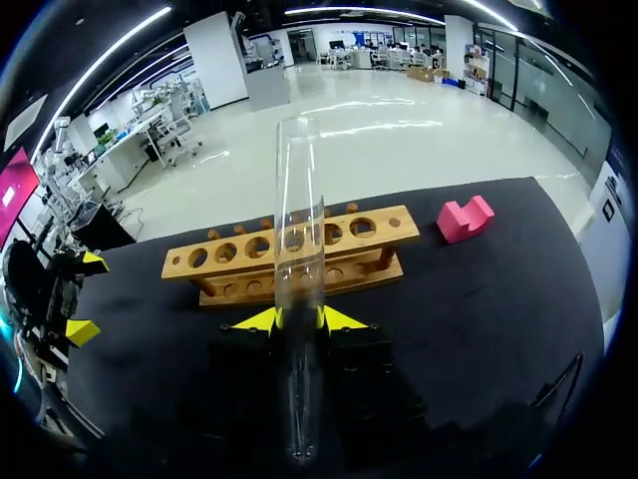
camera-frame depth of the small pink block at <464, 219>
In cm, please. 21.0 centimeters
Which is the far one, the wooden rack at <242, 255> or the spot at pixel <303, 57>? the spot at pixel <303, 57>
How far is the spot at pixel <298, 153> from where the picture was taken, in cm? 11.5 centimeters
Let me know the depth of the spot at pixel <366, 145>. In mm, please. 1926 millimeters
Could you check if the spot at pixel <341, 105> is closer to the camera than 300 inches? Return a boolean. true
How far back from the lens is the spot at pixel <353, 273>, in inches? 8.7 inches
